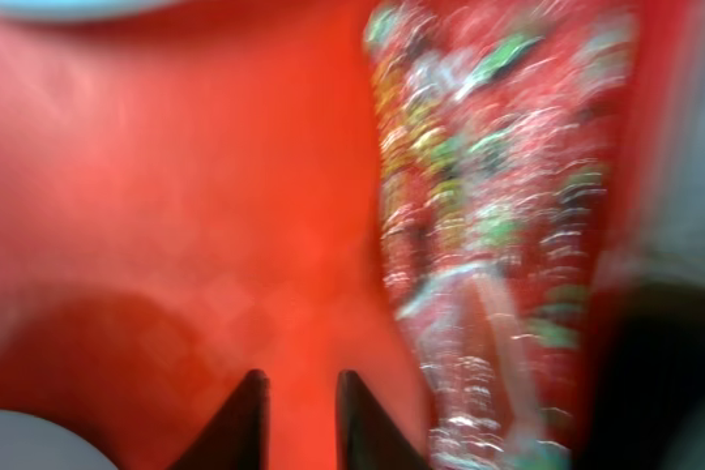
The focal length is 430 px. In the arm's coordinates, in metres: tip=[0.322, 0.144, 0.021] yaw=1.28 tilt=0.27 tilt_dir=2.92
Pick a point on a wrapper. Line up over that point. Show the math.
Wrapper: pixel (488, 261)
Going straight down, the gripper lands at: (303, 335)
Error right in the picture: about 0.048 m
Error up in the picture: about 0.025 m
Picture right, in the arm's axes = (cos(yaw), sin(yaw)) = (cos(1.28), sin(1.28)) = (0.287, 0.958)
Picture up, in the arm's axes = (-sin(yaw), cos(yaw)) = (-0.958, 0.287)
Move = error right * picture right + error up * picture up = 0.048 * (0.287, 0.958) + 0.025 * (-0.958, 0.287) = (-0.010, 0.053) m
Target = tip + move = (0.322, 0.144) + (-0.010, 0.053) = (0.312, 0.197) m
Distance to move = sqrt((-0.010)^2 + 0.053^2) = 0.054 m
Lined up before the move (within 0.02 m)? 0.054 >= 0.02, so no
